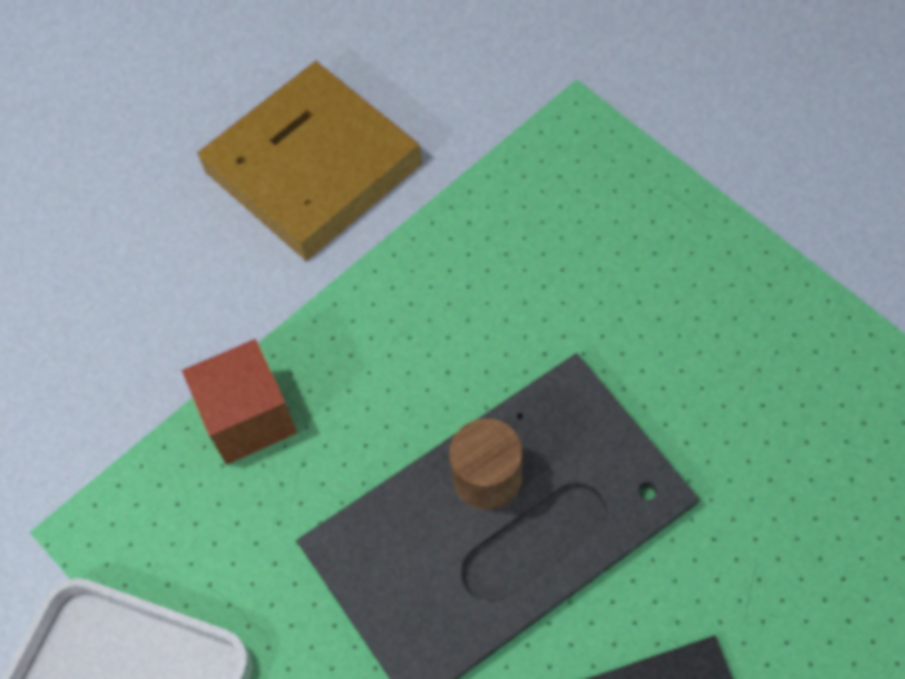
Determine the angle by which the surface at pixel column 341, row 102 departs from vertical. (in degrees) 90
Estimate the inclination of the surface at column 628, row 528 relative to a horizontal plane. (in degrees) 0
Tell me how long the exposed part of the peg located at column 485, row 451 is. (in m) 0.04
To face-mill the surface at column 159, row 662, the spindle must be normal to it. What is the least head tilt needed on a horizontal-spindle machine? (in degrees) 90
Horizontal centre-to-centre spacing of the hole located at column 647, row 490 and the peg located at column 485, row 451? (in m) 0.09
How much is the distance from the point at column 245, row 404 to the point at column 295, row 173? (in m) 0.16
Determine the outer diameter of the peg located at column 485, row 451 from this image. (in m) 0.04
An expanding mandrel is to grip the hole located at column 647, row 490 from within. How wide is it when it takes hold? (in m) 0.01
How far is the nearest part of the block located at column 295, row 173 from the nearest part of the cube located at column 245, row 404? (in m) 0.08
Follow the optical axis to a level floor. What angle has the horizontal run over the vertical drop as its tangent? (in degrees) 27
